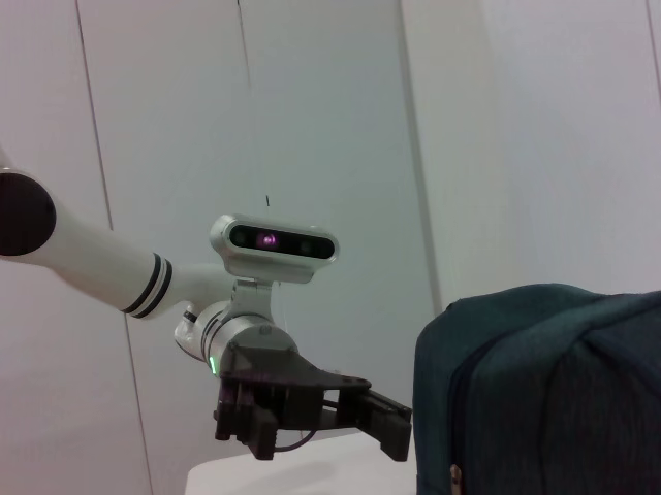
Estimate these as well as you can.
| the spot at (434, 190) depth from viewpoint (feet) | 5 |
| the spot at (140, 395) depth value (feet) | 5 |
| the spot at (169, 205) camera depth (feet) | 5 |
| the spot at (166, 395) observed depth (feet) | 5 |
